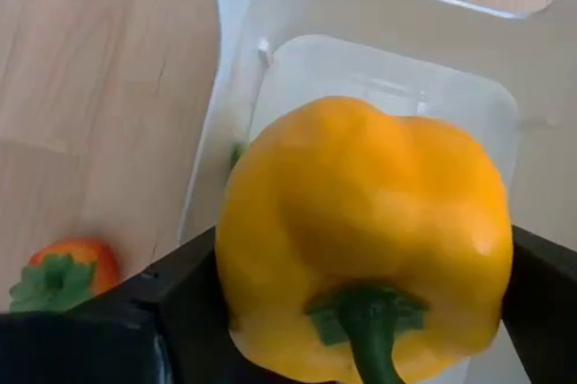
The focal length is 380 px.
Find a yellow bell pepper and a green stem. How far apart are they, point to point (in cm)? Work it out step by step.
Yellow bell pepper: at (365, 251), depth ≈ 7.2 cm
Green stem: at (367, 322), depth ≈ 7.5 cm
Difference in the image plane ≈ 1.5 cm
Depth difference = 7.5 - 7.2 = 0.3 cm
Distance = √(difference in the image plane² + depth difference²) = √(1.5² + 0.3²) = 1.5 cm
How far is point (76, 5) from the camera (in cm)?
16.8
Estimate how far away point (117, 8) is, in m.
0.169
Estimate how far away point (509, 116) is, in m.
0.176
